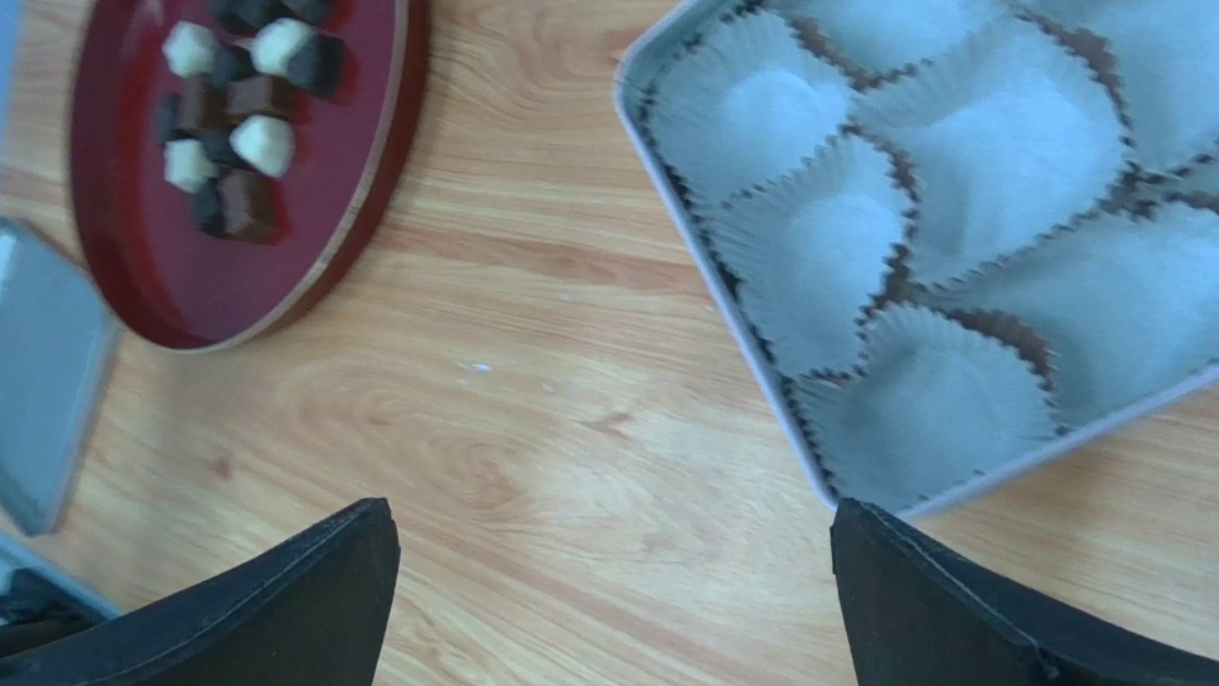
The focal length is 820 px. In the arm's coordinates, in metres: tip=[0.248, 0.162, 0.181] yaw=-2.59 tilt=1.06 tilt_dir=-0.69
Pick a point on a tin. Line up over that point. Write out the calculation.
Tin: at (720, 291)
Spot straight below the gripper: (845, 507)
Offset right in the picture: about -0.023 m
Offset up in the picture: about 0.069 m
Picture right, in the arm's axes = (cos(yaw), sin(yaw)) = (cos(-2.59), sin(-2.59)) = (-0.852, -0.524)
Picture up, in the arm's axes = (-sin(yaw), cos(yaw)) = (0.524, -0.852)
Move = offset right * picture right + offset up * picture up = -0.023 * (-0.852, -0.524) + 0.069 * (0.524, -0.852) = (0.056, -0.047) m
Goal = tip + move = (0.248, 0.162) + (0.056, -0.047) = (0.304, 0.115) m
Length of the move = sqrt(0.056^2 + (-0.047)^2) = 0.073 m
Lined up already (within 0.02 m)? 0.073 >= 0.02, so no
